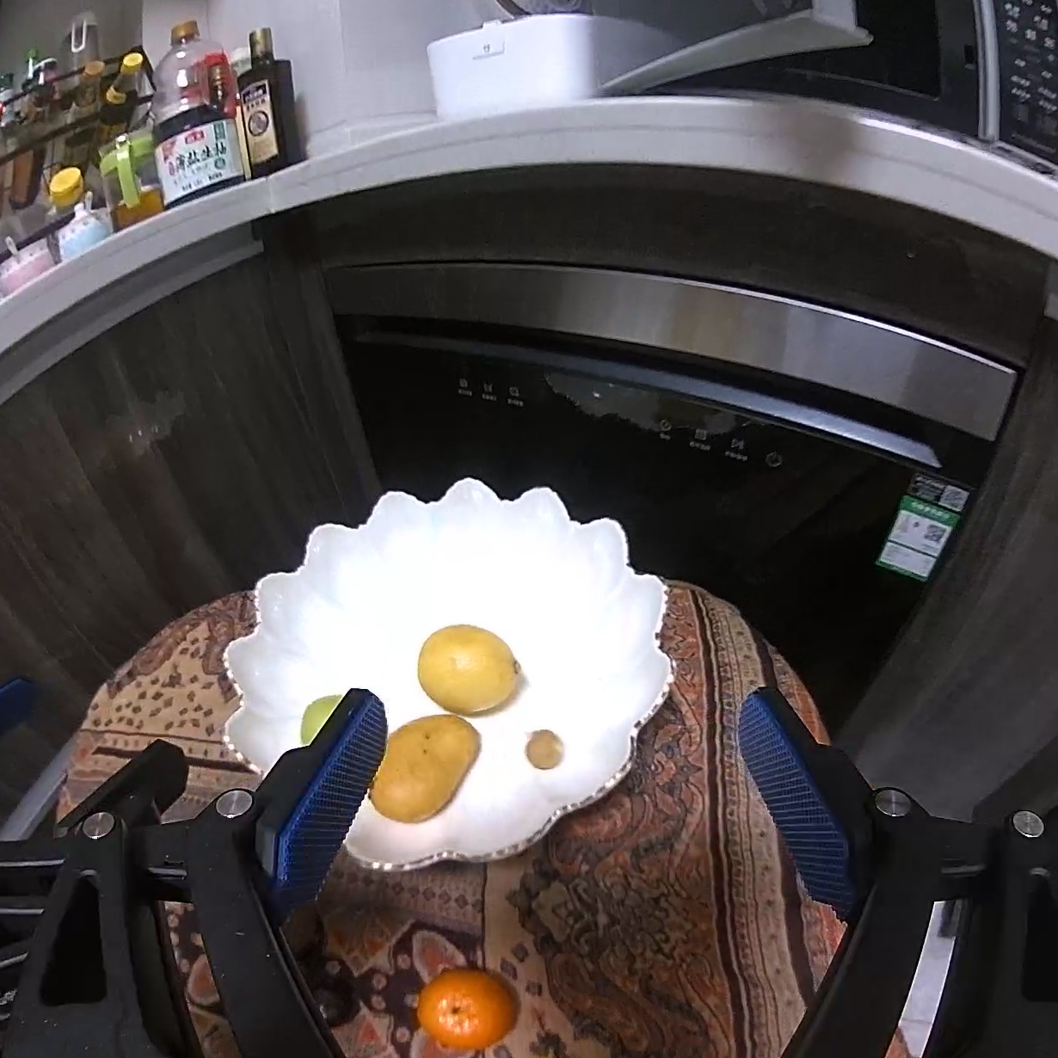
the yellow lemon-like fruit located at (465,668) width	6cm.
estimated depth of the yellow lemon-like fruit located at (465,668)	31cm.
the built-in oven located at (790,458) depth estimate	34cm.
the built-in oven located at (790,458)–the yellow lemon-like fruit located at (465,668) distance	26cm.
